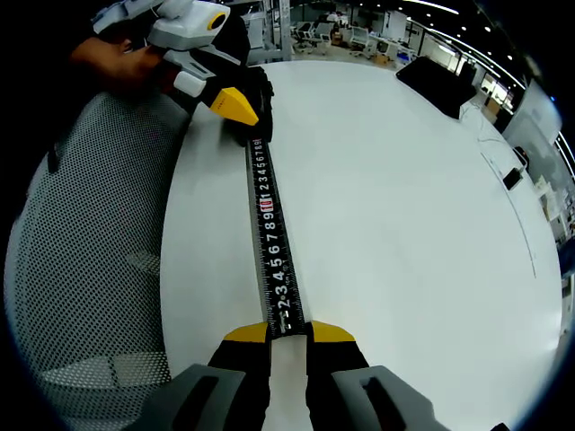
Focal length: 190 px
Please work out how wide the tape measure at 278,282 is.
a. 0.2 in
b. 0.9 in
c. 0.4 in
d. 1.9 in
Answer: b
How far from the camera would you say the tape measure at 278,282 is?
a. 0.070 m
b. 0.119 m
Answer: b
